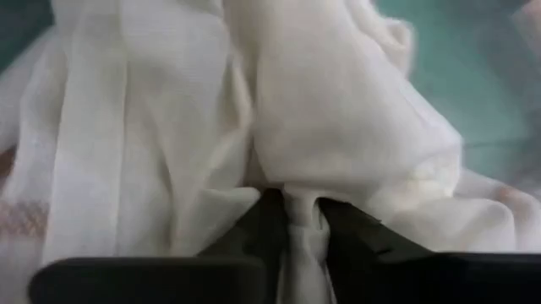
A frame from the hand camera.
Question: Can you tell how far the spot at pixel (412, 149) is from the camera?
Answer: 9.9 cm

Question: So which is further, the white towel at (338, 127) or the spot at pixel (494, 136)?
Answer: the spot at pixel (494, 136)

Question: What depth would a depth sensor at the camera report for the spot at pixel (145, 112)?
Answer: 10.7 cm

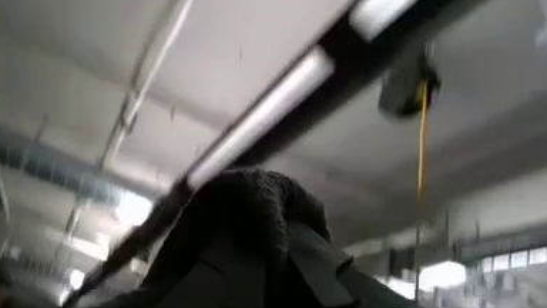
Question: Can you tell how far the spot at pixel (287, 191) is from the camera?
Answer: 10.1 cm

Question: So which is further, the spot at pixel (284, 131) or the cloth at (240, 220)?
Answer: the spot at pixel (284, 131)

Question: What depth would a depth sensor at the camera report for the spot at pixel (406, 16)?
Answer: 99.5 cm

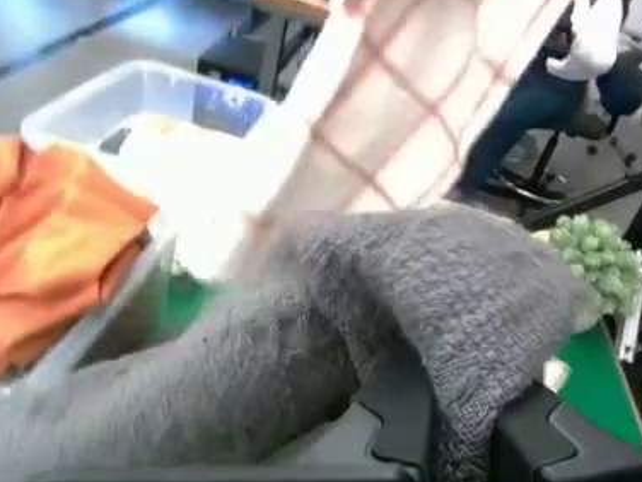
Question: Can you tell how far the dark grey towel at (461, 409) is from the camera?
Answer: 7.4 cm

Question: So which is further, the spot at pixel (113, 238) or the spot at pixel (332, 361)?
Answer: the spot at pixel (113, 238)

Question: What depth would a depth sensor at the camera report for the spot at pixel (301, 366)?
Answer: 11.2 cm

